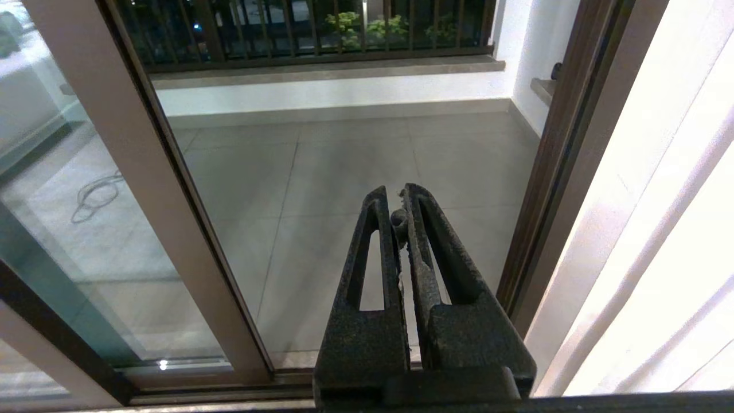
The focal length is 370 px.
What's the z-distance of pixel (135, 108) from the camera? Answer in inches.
The camera is 18 in from pixel (135, 108).
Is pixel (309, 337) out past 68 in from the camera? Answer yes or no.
no
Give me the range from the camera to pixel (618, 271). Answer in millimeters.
I'd say 348 mm.
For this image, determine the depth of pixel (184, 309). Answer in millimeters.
It's 800 mm away.
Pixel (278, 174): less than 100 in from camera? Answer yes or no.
yes
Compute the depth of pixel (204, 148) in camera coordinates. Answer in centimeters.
It's about 192 cm away.
